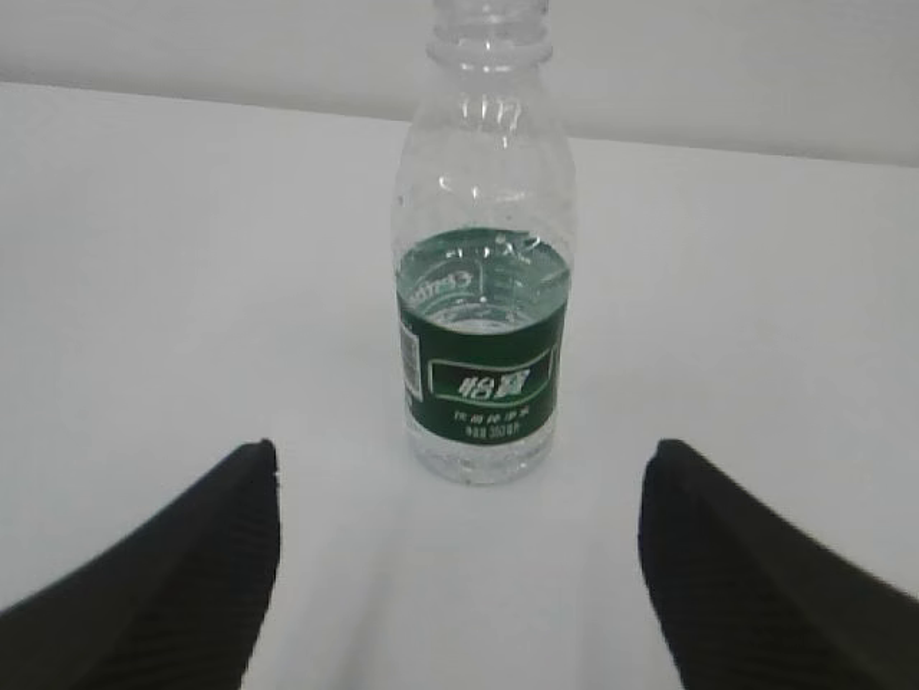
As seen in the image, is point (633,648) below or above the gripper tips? Below.
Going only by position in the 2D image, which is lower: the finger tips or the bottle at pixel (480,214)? The finger tips.
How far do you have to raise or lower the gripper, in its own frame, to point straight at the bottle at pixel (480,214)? Up: 0.9 inches.
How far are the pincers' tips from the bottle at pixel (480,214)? 3.3 inches.
